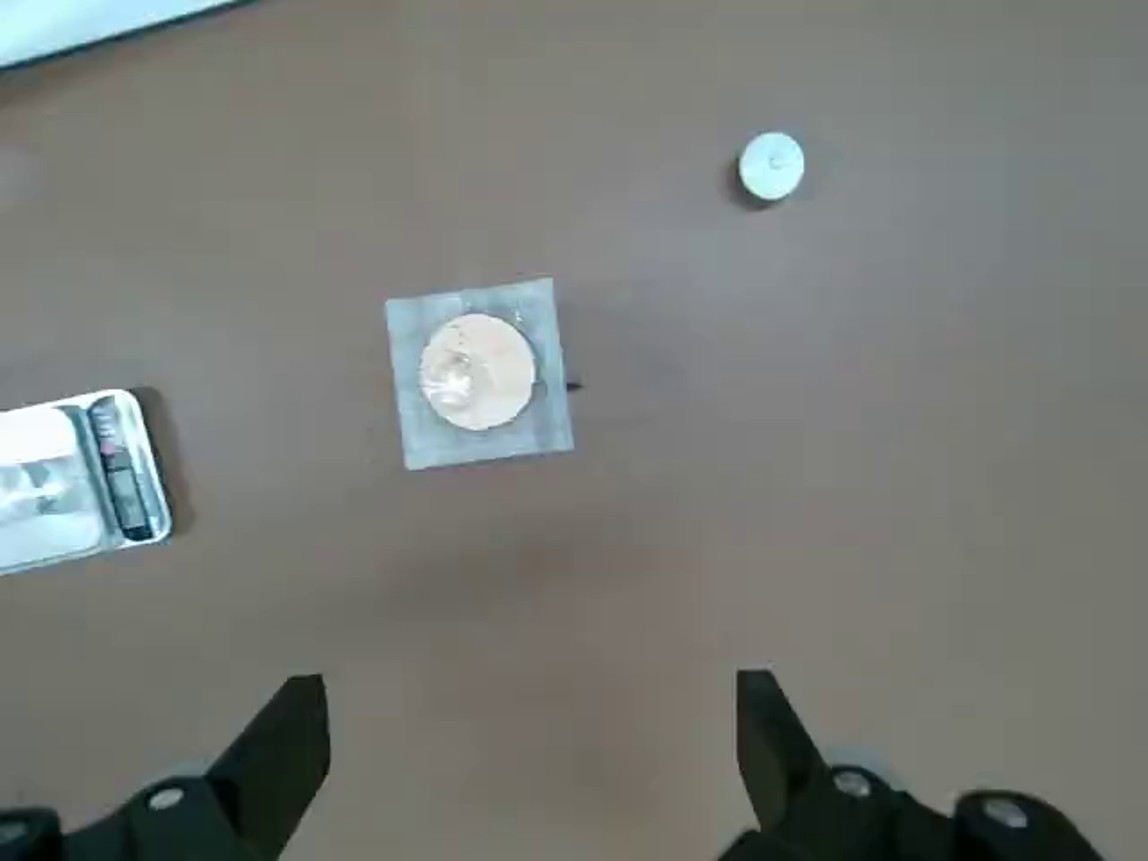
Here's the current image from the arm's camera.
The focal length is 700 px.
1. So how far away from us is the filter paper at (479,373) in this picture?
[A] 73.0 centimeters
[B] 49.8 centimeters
B
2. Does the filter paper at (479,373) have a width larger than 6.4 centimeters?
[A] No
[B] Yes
B
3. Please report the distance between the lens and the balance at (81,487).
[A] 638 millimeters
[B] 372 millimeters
A
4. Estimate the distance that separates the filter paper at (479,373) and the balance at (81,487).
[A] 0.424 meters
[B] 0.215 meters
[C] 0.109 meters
A
